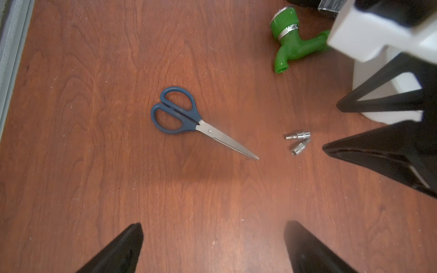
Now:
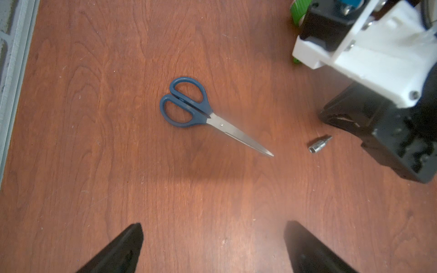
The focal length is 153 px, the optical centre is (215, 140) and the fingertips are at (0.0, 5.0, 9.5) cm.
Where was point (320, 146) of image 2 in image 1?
[300, 149]
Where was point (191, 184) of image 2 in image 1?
[181, 188]
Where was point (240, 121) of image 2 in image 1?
[227, 127]
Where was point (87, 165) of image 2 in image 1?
[78, 173]
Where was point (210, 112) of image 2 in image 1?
[199, 119]
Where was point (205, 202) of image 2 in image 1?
[196, 205]
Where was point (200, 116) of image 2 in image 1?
[190, 123]
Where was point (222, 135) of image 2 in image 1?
[211, 141]
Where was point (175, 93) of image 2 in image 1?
[166, 102]
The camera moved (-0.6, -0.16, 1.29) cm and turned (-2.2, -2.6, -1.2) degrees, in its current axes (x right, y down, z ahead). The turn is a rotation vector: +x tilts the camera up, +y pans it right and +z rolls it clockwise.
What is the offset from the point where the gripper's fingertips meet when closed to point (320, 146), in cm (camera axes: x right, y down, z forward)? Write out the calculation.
Same point in image 1: (300, 149)
Lens distortion: small
Without the rotation = (300, 149) rotated by (2.2, 2.6, 1.2) degrees = (309, 145)
Disparity in x = 309 - 320 = -11 px
Pixels from centre = 309 - 215 = 94 px
Depth = (focal length · move right - pixels from centre · move ahead) / disparity = (153 · (-0.6) - 94 · 1.29) / (-11) = (-91.8 - 121.26) / (-11) = -213.06 / (-11) = 19.4 cm
Right of the camera = (x - centre x) · depth / focal length = (320 - 215) · 19.4 / 153 = 13.3 cm
Down from the camera = (y - centre y) · depth / focal length = (146 - 140) · 19.4 / 153 = 0.8 cm
Offset = (right, down, depth) - fingertips = (13.3, 0.8, 19.4) - (0.0, 5.0, 9.5) = (13.3, -4.2, 9.9) cm
Would closing now pinch that exact spot? no
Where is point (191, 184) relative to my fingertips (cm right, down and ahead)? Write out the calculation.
Same point in image 1: (181, 188)
Lens distortion: small
Without the rotation = (181, 188) rotated by (2.2, 2.6, 1.2) degrees = (188, 181)
Disparity in x = 188 - 191 = -3 px, too small to triangulate
Depth ≈ 20.4 cm
Right of the camera ≈ -3.2 cm
Down from the camera ≈ 5.6 cm
Offset = (right, down, depth) - fingertips = (-3.2, 5.6, 20.4) - (0.0, 5.0, 9.5) = (-3.2, 0.6, 10.9) cm
Would closing now pinch that exact spot? no
